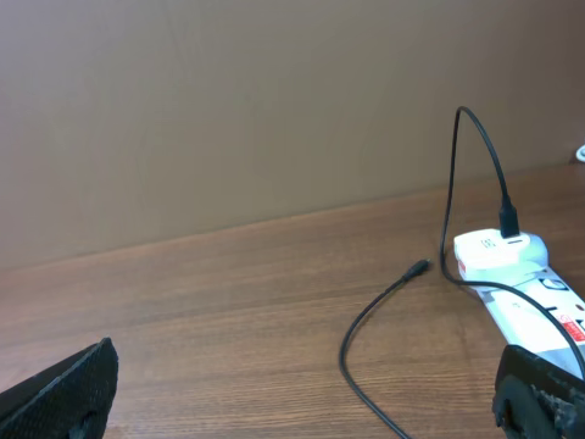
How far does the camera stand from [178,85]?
0.580 meters

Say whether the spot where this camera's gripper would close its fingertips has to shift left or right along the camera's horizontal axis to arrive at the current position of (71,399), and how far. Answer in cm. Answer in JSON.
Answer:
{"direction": "left", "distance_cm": 4.7}

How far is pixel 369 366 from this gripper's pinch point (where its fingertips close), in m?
0.257

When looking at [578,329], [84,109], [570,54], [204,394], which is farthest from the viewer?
[84,109]

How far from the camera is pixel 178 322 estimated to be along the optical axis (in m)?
0.463

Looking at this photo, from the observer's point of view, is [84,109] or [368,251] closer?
[368,251]

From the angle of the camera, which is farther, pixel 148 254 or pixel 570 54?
pixel 148 254

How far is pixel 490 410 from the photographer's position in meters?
0.265

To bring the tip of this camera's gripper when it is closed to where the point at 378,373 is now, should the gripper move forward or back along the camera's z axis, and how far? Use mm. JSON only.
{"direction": "forward", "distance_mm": 225}

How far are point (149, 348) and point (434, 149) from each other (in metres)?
0.463

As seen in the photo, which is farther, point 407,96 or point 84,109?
point 84,109

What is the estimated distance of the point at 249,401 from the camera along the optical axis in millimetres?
330

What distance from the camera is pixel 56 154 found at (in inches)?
25.70

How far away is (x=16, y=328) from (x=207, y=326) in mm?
310

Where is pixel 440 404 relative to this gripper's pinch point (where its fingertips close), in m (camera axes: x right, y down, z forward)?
(0.104, 0.098, 0.185)

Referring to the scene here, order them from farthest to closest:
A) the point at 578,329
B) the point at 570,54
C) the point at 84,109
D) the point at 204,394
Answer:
the point at 84,109, the point at 570,54, the point at 204,394, the point at 578,329

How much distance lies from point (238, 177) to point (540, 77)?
17.95 inches

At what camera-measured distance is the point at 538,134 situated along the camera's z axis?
553 millimetres

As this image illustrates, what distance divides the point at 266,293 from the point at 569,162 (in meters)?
0.475

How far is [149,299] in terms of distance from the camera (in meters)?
0.527

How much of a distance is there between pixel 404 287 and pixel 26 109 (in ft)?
2.035

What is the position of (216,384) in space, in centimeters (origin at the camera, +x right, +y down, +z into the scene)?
(-6.8, 14.9, 35.8)

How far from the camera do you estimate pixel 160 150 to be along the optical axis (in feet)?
2.062

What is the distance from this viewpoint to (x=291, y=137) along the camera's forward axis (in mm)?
595

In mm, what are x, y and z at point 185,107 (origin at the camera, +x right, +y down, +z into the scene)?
(-158, -166, 594)

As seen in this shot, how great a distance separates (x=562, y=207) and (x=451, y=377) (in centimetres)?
29.2

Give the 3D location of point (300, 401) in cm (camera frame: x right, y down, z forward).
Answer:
(0.7, 14.6, 31.6)
